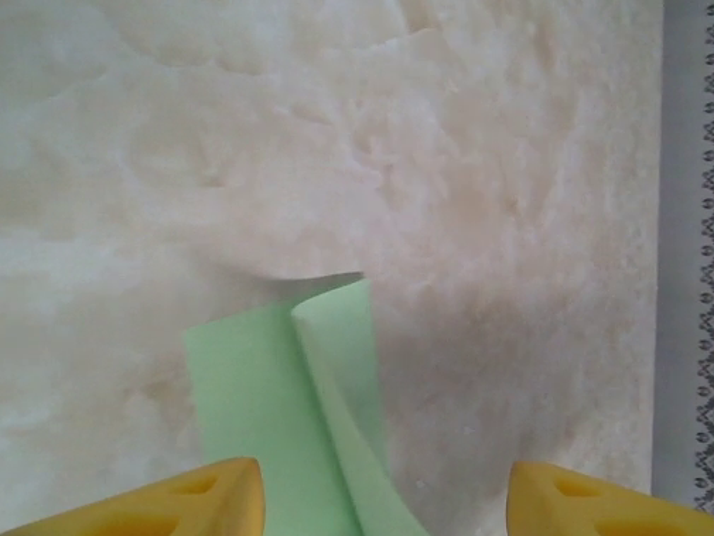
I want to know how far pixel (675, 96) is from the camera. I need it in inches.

27.6 inches

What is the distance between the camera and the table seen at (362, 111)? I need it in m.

0.267 metres

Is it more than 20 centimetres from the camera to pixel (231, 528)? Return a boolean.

false

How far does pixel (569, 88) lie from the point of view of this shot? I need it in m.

0.448 metres

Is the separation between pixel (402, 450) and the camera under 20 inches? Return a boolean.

true

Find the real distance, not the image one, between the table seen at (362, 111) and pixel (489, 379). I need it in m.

0.194 metres

